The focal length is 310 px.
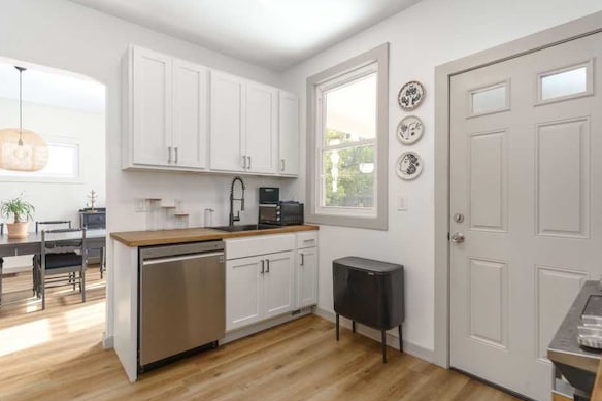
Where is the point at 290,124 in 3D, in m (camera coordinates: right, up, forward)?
(-0.13, 0.84, 3.37)

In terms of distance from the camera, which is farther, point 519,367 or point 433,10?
point 433,10

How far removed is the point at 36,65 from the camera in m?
2.17

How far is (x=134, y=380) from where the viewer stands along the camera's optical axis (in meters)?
1.97

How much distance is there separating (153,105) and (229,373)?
82.8 inches

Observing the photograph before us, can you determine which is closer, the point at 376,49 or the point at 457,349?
the point at 457,349

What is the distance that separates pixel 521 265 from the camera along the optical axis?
6.36 feet

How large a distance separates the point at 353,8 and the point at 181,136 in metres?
1.74

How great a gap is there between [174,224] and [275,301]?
119 centimetres

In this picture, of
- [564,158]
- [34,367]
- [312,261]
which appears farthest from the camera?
[312,261]

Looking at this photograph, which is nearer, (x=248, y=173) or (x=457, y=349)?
(x=457, y=349)

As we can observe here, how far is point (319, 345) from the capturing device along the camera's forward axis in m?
2.54

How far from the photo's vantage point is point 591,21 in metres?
1.69

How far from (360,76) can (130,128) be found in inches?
81.6

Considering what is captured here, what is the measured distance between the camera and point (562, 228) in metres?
1.80

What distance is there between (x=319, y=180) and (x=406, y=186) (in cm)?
105

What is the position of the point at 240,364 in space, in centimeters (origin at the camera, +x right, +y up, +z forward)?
(-45, -121, 223)

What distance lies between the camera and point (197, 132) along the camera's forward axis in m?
2.66

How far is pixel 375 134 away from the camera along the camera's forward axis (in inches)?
109

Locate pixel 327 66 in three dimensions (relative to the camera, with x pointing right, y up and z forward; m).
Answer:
(0.26, 1.37, 3.14)

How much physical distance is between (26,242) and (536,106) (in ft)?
15.1

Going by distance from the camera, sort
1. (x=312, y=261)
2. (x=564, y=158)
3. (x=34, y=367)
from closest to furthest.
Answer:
(x=564, y=158)
(x=34, y=367)
(x=312, y=261)

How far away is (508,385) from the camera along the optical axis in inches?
77.2
